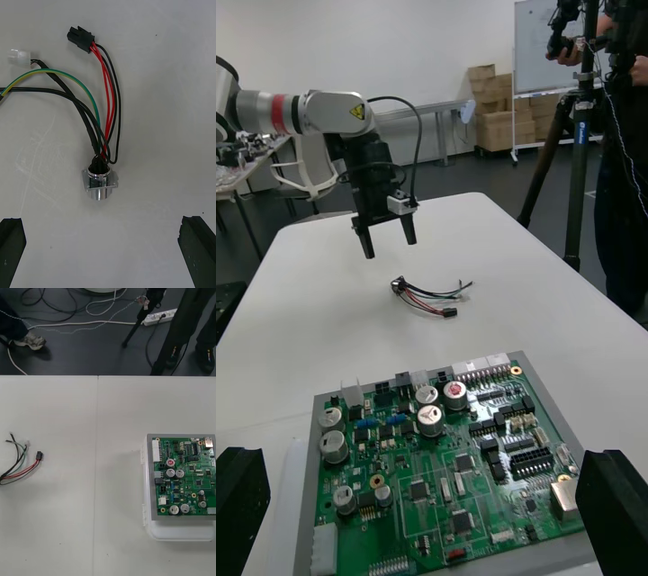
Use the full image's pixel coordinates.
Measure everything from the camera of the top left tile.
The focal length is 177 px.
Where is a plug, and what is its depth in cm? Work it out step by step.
Pixel: (81, 38)
Opposite edges: (69, 31), (91, 44)
Size in pixels = √((91 − 69)² + (44 − 31)²) = 26 px
True size ≈ 2.4 cm
Depth = focal length × true size / size in pixels = 177 × 2.4 / 26 = 16.3 cm
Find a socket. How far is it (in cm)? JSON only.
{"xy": [101, 180], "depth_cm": 15.7}
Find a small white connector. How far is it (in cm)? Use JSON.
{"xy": [18, 56], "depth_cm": 16.8}
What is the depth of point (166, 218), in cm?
19.4
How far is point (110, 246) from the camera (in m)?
0.190
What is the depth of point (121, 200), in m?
0.188
